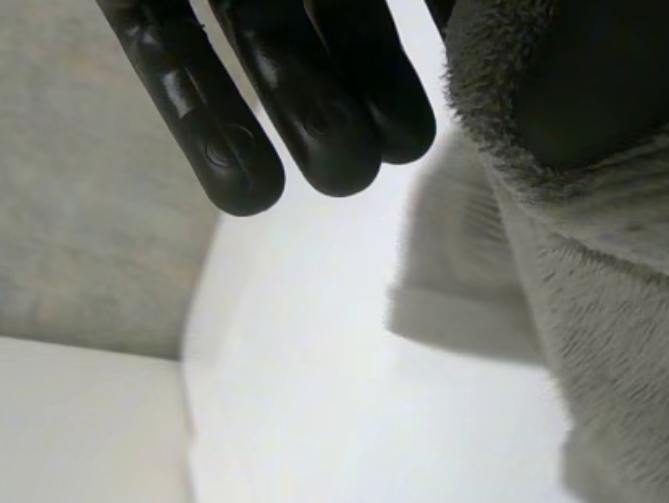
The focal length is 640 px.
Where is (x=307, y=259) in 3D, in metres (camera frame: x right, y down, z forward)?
(-0.015, 0.004, 0.390)

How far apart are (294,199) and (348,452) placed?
0.652 feet

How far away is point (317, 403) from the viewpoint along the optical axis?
0.331 metres

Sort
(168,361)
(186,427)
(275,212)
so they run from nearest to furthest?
1. (275,212)
2. (186,427)
3. (168,361)

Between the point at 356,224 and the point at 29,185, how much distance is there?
0.378 meters

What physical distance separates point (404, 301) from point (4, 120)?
44.5 cm

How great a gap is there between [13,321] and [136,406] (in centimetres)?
15.1

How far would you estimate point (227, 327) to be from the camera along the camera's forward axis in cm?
53.1

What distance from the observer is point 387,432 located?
262 millimetres

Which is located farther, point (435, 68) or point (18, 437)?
point (18, 437)

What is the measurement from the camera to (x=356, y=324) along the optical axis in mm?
310

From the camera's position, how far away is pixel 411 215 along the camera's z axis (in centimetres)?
28.0

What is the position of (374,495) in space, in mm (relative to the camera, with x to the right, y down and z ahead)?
(16, 97, 260)

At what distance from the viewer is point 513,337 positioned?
0.664 ft

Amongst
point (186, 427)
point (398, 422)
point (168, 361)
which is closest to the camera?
point (398, 422)

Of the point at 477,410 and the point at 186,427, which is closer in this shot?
the point at 477,410

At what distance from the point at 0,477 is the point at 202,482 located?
133mm

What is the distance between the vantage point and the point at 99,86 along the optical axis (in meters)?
0.575

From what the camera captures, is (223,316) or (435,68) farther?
(223,316)

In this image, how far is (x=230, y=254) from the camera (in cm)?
57.7

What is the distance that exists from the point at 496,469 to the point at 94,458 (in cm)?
39.5

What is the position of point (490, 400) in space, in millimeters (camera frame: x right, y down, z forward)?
(51, 49, 207)

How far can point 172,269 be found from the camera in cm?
65.5
